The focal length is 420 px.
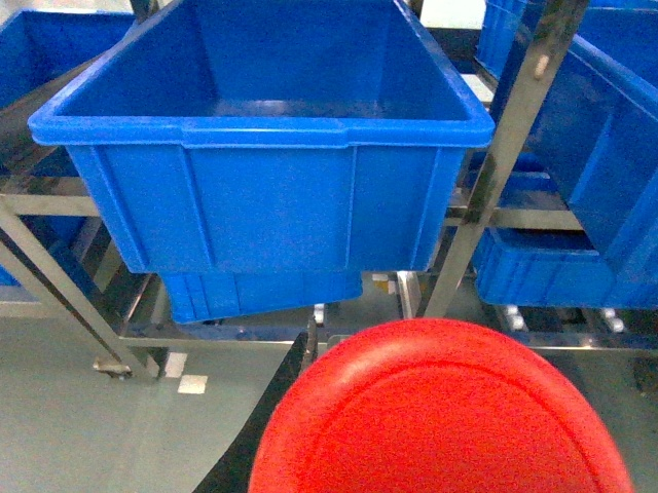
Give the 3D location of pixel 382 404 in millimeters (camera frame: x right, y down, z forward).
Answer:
(8, 28, 77)

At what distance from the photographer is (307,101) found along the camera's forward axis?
761mm

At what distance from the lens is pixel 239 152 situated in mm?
322

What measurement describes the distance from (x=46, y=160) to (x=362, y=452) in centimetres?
74.7

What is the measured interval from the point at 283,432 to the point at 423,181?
0.313 metres

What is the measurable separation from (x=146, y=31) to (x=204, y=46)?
0.749 ft

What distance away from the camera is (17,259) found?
2.198 ft

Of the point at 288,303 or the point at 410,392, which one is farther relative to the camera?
the point at 288,303

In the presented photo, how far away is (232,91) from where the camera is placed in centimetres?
75.4

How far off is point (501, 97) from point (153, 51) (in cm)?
41.5

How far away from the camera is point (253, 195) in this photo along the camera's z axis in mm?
354

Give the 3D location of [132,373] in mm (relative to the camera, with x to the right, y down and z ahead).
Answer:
(-530, 304, 1059)

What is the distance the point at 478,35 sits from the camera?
104.9 cm

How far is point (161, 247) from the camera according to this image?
39.8cm

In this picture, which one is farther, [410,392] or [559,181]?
[559,181]

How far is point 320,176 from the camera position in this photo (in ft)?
1.120
